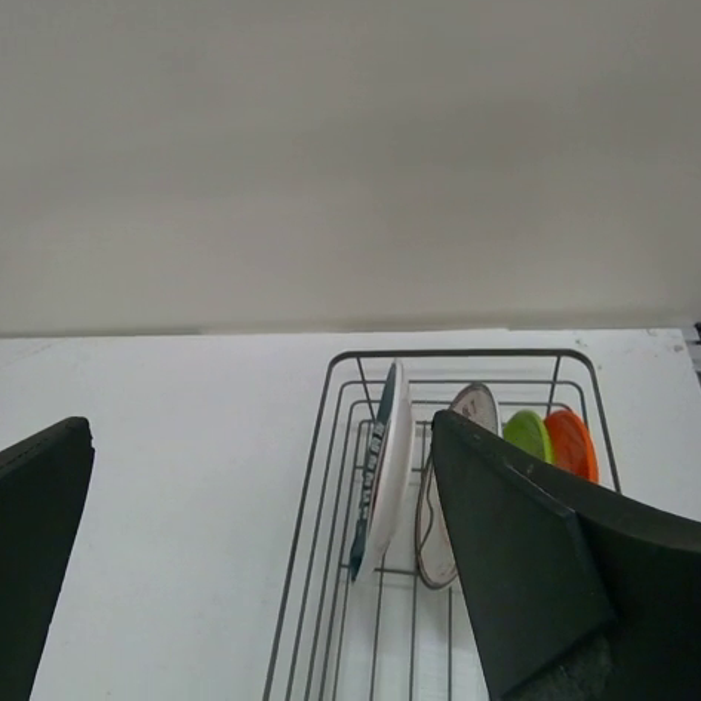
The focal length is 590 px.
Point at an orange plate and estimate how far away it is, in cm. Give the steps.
Position in the image: (569, 434)
Opposite edges: (554, 453), (591, 443)
Apparent span = √((591 − 554)² + (453 − 443)²) = 38 px
Actual span ≈ 3.0 cm
Distance from the camera = focal length × actual span ÷ apparent span = 590 × 3.0 ÷ 38 = 46.6 cm
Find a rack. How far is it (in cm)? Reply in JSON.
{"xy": [389, 638], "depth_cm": 51.1}
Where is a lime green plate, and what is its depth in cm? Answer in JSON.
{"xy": [523, 430], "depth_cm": 48.2}
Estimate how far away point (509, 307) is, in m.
0.719
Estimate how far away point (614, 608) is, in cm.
6.7
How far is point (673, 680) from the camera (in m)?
0.061
